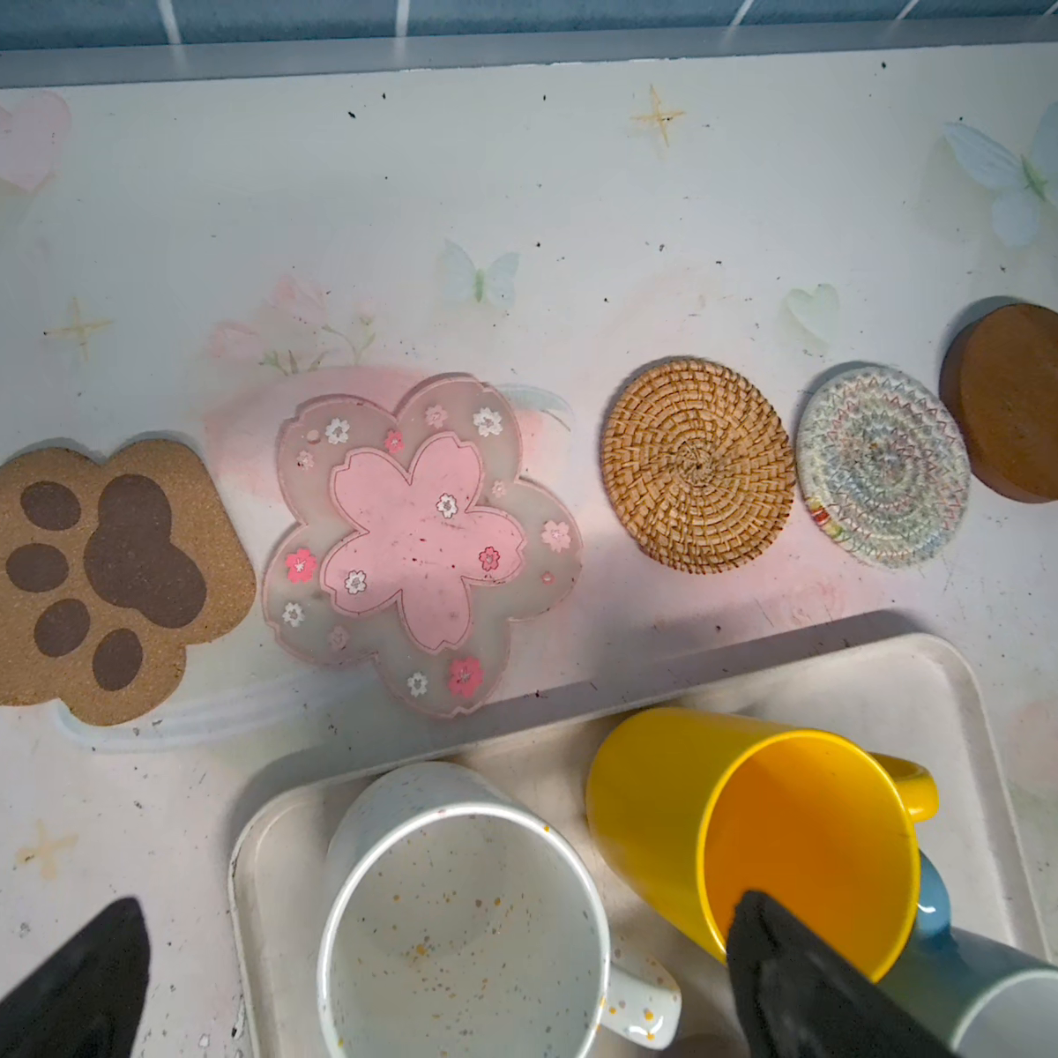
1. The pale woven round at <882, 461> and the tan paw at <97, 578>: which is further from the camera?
pale woven round
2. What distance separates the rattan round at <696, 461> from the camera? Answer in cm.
31.1
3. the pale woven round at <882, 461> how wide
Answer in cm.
10.9
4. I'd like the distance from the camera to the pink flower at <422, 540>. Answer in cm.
28.7
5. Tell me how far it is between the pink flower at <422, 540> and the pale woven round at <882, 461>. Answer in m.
0.260
